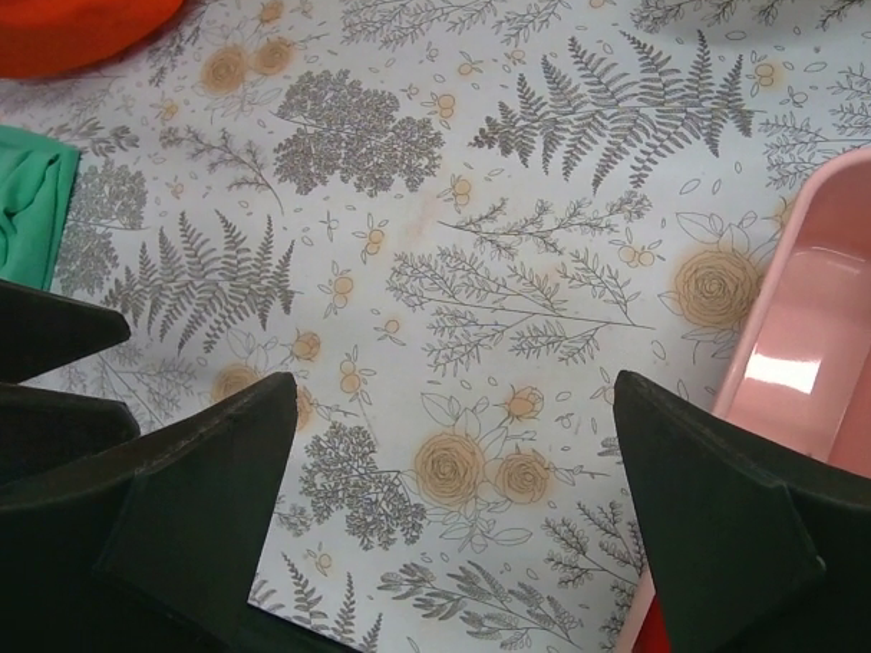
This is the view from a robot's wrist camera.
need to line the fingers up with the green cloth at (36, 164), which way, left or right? left
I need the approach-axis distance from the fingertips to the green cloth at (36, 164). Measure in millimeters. 273
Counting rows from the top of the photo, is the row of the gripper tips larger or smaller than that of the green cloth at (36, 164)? larger
